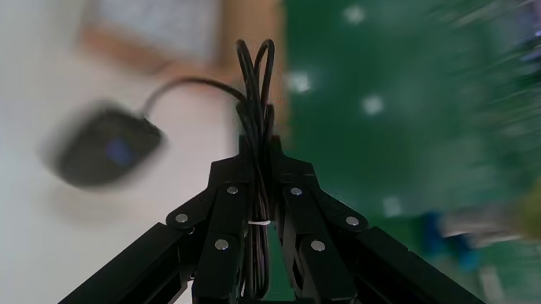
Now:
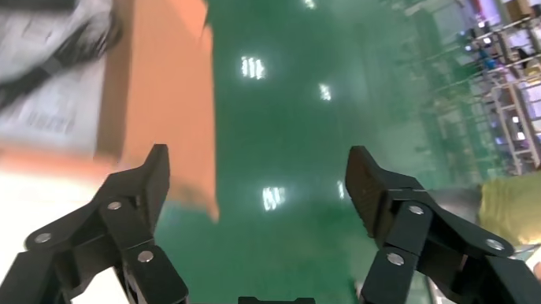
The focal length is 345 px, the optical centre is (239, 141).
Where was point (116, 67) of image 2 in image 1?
[217, 10]
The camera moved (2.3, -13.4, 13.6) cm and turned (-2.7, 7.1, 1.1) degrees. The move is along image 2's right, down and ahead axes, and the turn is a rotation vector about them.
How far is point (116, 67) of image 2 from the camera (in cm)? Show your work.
Match in image 1: (217, 10)
Lens distortion: small
With the camera's turn undone = (217, 10) rotated by (2.7, -7.1, -1.1) degrees = (170, -10)
Parallax in y = -10 - 67 = -77 px
Pixels from centre = -10 - 141 = -151 px
Depth = (focal length * move down - pixels from centre * move ahead) / parallax = (345 * (-13.4) - (-151) * 13.6) / (-77) = (-4623 - (-2053.6)) / (-77) = -2569.4 / (-77) = 33.4 cm
